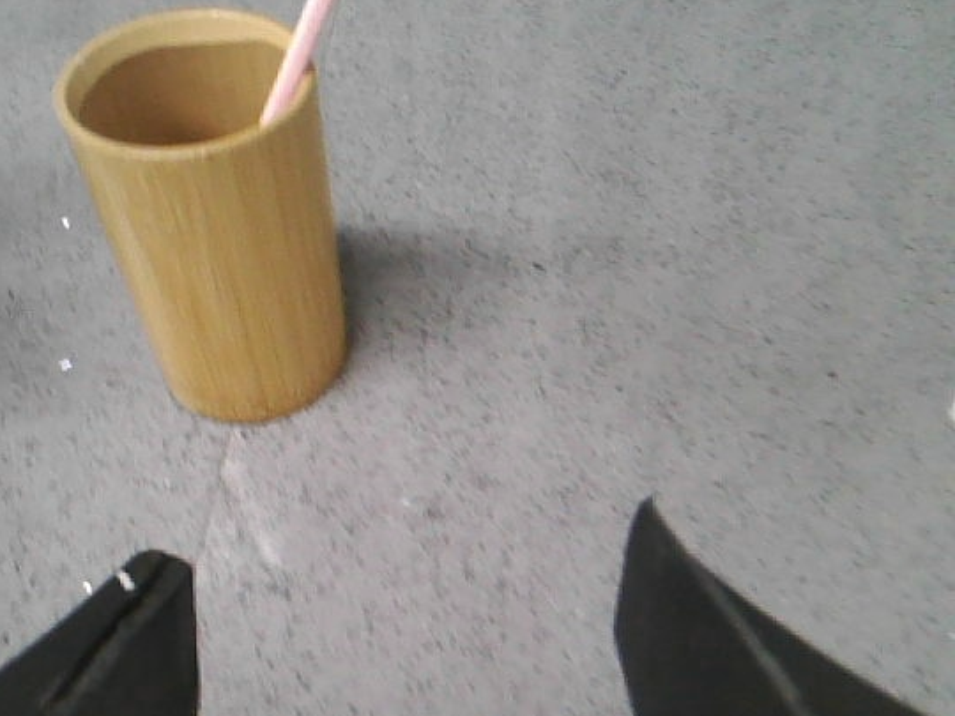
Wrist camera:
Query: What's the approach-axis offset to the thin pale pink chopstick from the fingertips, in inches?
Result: 7.2
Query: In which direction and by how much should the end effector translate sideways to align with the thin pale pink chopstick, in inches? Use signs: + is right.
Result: -1.2
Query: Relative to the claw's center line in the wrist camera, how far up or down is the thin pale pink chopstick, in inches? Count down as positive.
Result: -2.5
